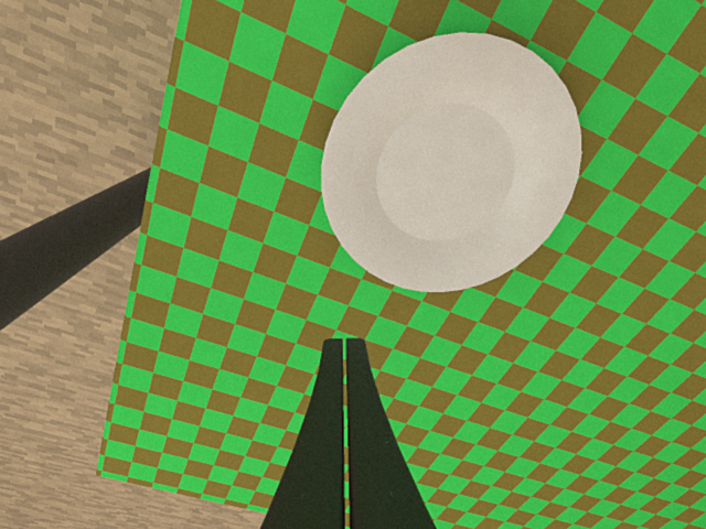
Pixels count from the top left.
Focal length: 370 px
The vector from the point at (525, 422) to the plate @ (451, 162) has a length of 26 cm.
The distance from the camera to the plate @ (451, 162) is 24 cm.
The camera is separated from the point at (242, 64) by 21 cm.
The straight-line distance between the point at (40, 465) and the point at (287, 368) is 185 cm.
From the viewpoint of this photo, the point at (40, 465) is 152 cm away.
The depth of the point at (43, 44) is 85 cm.
